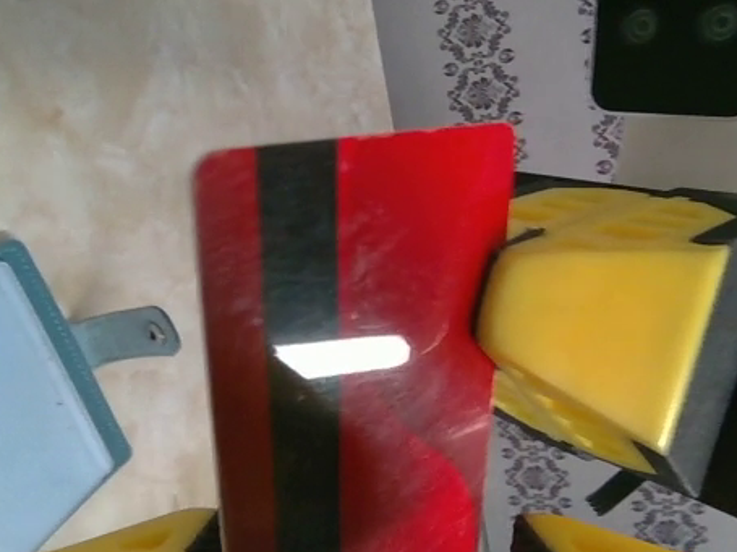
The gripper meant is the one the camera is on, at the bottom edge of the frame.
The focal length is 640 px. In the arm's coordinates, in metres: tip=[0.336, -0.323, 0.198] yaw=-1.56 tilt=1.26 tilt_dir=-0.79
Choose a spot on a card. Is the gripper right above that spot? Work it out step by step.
Card: pixel (344, 400)
Spot straight below the gripper: (372, 542)
Error right in the picture ≈ -0.018 m
Error up in the picture ≈ 0.019 m
Picture right, in the arm's axes = (cos(yaw), sin(yaw)) = (cos(-1.56), sin(-1.56)) = (0.011, -1.000)
Picture up, in the arm's axes = (-sin(yaw), cos(yaw)) = (1.000, 0.011)
Move = error right × picture right + error up × picture up = -0.018 × (0.011, -1.000) + 0.019 × (1.000, 0.011) = (0.019, 0.018) m
Goal = tip + move = (0.336, -0.323) + (0.019, 0.018) = (0.355, -0.305) m
Length of the move = √(0.019² + 0.018²) = 0.026 m
Lined up (within 0.02 m)? 0.026 ≥ 0.02, so no
